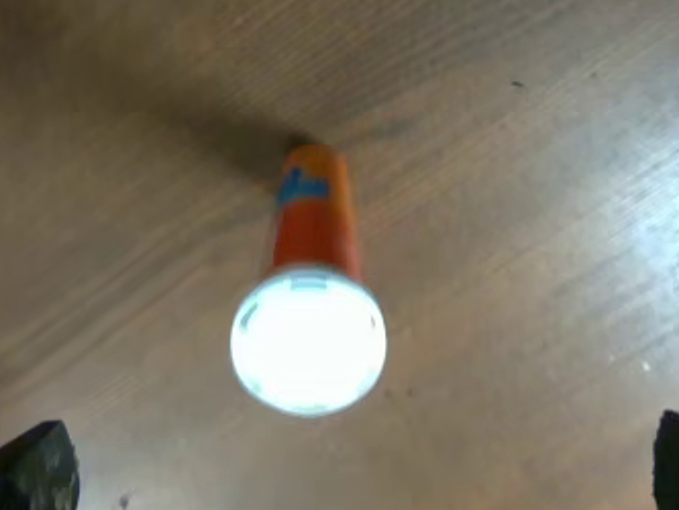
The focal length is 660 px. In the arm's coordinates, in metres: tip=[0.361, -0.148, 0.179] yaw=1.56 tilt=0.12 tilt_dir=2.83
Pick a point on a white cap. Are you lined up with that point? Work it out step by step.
White cap: pixel (308, 341)
Going straight down, the gripper lands at: (332, 298)
Error right in the picture ≈ -0.005 m
Error up in the picture ≈ -0.011 m
Picture right, in the arm's axes = (cos(yaw), sin(yaw)) = (cos(1.56), sin(1.56)) = (0.011, 1.000)
Picture up, in the arm's axes = (-sin(yaw), cos(yaw)) = (-1.000, 0.011)
Move = error right × picture right + error up × picture up = -0.005 × (0.011, 1.000) + (-0.011) × (-1.000, 0.011) = (0.011, -0.005) m
Target = tip + move = (0.361, -0.148) + (0.011, -0.005) = (0.372, -0.153) m
Length of the move = √(0.011² + (-0.005)²) = 0.012 m
Lined up (within 0.02 m)? 0.012 < 0.02, so yes
